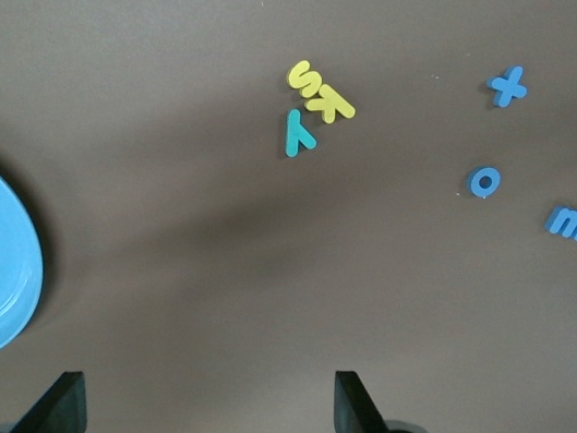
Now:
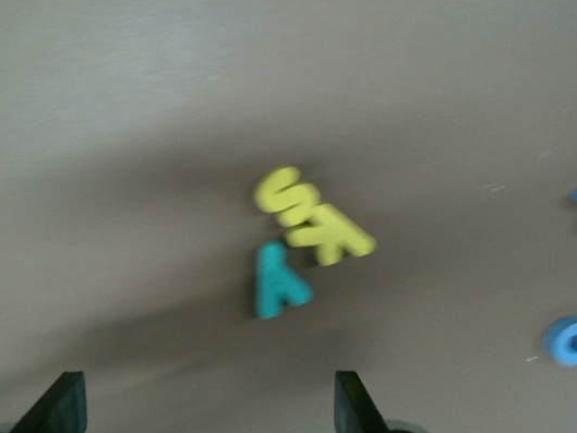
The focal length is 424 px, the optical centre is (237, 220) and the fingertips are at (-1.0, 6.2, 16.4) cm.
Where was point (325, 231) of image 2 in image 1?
[326, 102]
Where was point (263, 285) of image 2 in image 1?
[289, 134]
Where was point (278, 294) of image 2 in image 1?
[298, 140]
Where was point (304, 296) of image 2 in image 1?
[314, 142]
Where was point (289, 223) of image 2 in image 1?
[306, 95]
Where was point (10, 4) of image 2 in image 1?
out of view
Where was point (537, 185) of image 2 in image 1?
[462, 76]
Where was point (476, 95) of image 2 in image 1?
[423, 15]
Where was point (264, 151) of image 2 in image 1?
[291, 50]
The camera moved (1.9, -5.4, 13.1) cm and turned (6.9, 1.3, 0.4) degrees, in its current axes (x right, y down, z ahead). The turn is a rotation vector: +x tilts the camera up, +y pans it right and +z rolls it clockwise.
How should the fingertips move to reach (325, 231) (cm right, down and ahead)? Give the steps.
Match in image 1: (326, 102)
Lens distortion: small
With the camera's turn undone = (326, 102) rotated by (-6.9, -1.3, -0.4) degrees = (313, 155)
Disparity in y = 155 − 231 = -76 px
Pixels from centre = 155 − 220 = -65 px
Depth = (focal length × move down − pixels from centre × move ahead) / disparity = (424 × (-5.4) − (-65) × 13.1) / (-76) = (-2289.6 − (-851.5)) / (-76) = -1438.1 / (-76) = 18.9 cm
Right of the camera = (x − centre x) × depth / focal length = (325 − 237) × 18.9 / 424 = 3.9 cm
Down from the camera = (y − centre y) × depth / focal length = (231 − 220) × 18.9 / 424 = 0.5 cm
Offset = (right, down, depth) − fingertips = (3.9, 0.5, 18.9) − (-1.0, 6.2, 16.4) = (4.9, -5.7, 2.5) cm
If I closed now, would that point be between the fingertips? no
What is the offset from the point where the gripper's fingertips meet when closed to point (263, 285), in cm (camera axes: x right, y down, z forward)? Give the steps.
Match in image 1: (289, 134)
Lens distortion: small
With the camera's turn undone = (289, 134) rotated by (-6.9, -1.3, -0.4) degrees = (278, 186)
Disparity in y = 186 − 285 = -99 px
Pixels from centre = 186 − 220 = -34 px
Depth = (focal length × move down − pixels from centre × move ahead) / disparity = (424 × (-5.4) − (-34) × 13.1) / (-99) = (-2289.6 − (-445.4)) / (-99) = -1844.2 / (-99) = 18.6 cm
Right of the camera = (x − centre x) × depth / focal length = (263 − 237) × 18.6 / 424 = 1.1 cm
Down from the camera = (y − centre y) × depth / focal length = (285 − 220) × 18.6 / 424 = 2.9 cm
Offset = (right, down, depth) − fingertips = (1.1, 2.9, 18.6) − (-1.0, 6.2, 16.4) = (2.1, -3.3, 2.2) cm
If I closed now, would that point be between the fingertips? no
